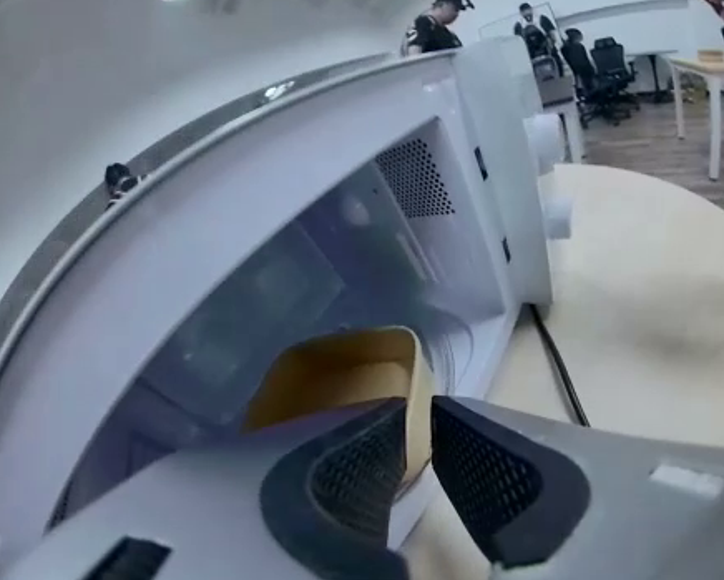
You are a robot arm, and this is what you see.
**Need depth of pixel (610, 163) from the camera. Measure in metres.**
1.36 m.

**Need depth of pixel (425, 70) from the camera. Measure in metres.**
0.11 m.

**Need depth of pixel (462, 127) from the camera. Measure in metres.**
0.13 m.

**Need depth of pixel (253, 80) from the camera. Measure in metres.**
2.65 m.

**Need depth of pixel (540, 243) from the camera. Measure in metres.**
0.17 m.

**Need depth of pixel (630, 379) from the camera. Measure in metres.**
0.14 m.

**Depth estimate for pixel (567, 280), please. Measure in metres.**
0.24 m.

